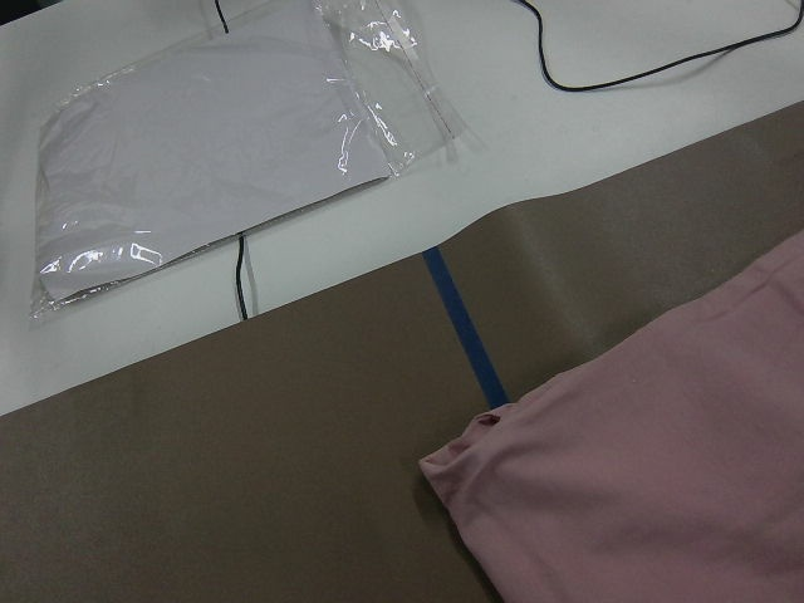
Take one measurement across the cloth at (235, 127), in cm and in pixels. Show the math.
Actual span ≈ 34.5 cm
Opposite edges: (37, 206), (350, 82)
Span in pixels = sqrt((350 - 37)^2 + (206 - 82)^2) = 337 px
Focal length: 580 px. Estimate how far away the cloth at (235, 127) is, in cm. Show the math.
Depth = focal length * actual span / span in pixels = 580 * 34.5 / 337 = 59.4 cm
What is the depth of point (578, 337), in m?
0.306
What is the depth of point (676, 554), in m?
0.248
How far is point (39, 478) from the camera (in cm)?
32.7
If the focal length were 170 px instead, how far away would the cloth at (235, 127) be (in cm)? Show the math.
Depth = focal length * actual span / span in pixels = 170 * 34.5 / 337 = 17.4 cm
